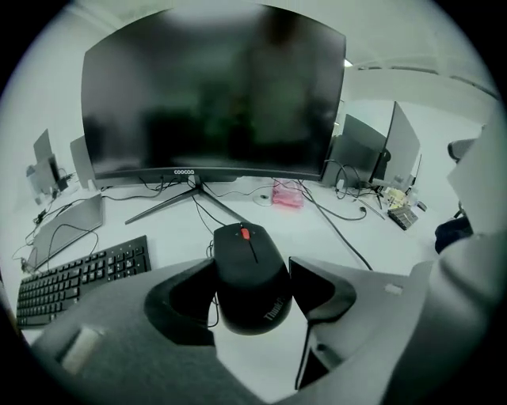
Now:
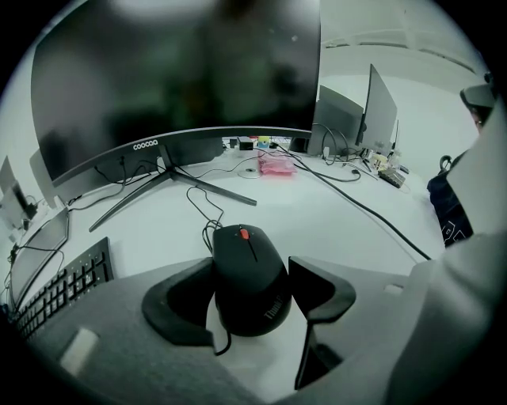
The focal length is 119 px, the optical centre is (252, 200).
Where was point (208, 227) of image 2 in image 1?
hidden
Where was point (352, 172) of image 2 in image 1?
[359, 208]
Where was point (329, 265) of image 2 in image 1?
on the gripper
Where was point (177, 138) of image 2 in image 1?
[208, 171]
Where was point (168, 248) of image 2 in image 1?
[191, 253]
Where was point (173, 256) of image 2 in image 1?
[194, 259]
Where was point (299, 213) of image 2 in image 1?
[292, 245]
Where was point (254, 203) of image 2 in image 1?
hidden
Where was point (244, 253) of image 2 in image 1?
on the gripper
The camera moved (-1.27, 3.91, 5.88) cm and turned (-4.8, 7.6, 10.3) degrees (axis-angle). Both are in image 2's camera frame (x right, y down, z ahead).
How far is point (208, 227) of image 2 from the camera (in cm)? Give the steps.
In image 1: hidden, so can't triangulate
Depth ≈ 15.8 cm
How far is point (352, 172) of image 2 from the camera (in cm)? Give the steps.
In image 1: (359, 208)
Lens distortion: too large to triangulate
Depth ≈ 38.7 cm
